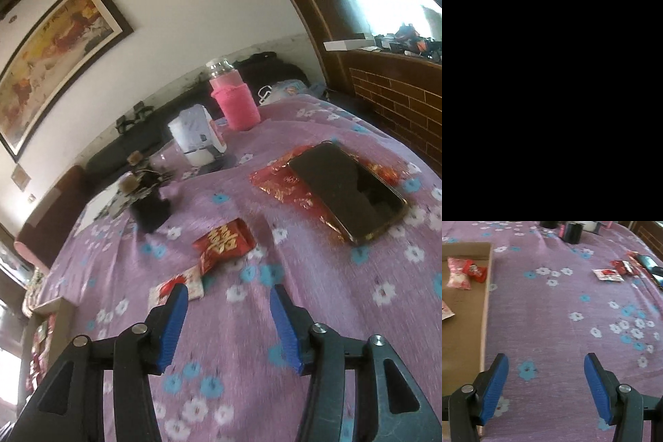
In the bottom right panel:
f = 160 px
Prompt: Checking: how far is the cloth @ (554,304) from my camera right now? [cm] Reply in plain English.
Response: The cloth @ (554,304) appears at a camera distance of 25.5 cm.

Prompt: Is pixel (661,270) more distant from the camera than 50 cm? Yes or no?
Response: No.

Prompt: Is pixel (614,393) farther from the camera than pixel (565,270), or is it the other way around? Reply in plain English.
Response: From the camera's viewpoint, the farther of pixel (614,393) and pixel (565,270) is pixel (565,270).

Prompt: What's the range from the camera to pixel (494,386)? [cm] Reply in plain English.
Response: Along the camera's viewing axis, pixel (494,386) is 8.6 cm out.

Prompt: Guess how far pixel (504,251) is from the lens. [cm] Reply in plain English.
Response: The camera's distance to pixel (504,251) comes out to 30.6 cm.

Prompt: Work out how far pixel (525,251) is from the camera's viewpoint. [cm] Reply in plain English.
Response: Seen from the camera, pixel (525,251) lies at a depth of 32.0 cm.

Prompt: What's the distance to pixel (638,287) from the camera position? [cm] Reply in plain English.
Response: The camera sees pixel (638,287) at a depth of 34.7 cm.

